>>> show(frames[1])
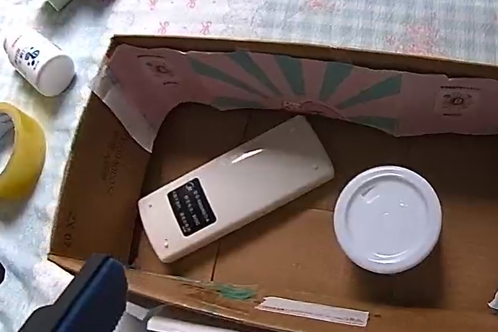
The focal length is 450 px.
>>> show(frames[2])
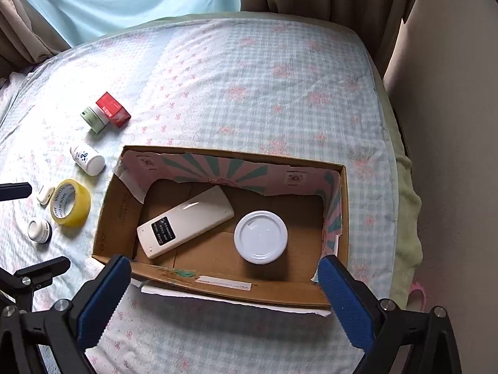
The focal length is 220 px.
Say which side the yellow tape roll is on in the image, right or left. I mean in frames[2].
left
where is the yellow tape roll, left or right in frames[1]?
left
